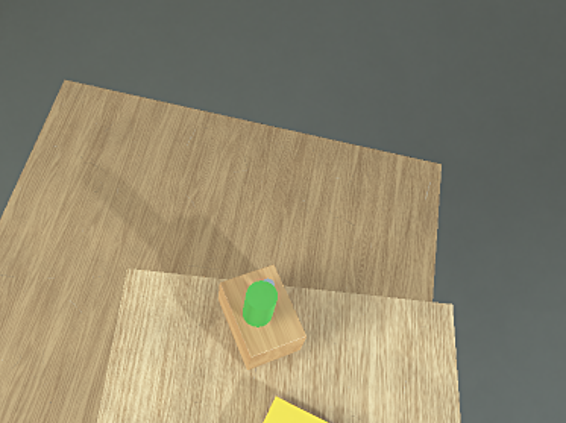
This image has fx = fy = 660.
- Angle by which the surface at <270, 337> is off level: 0 degrees
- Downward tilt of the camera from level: 59 degrees
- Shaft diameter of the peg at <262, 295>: 3.6 cm
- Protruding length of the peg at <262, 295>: 5.5 cm
